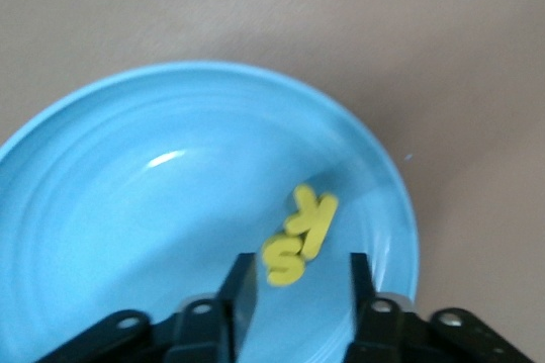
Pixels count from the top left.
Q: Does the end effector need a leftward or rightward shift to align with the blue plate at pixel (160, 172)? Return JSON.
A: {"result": "left"}
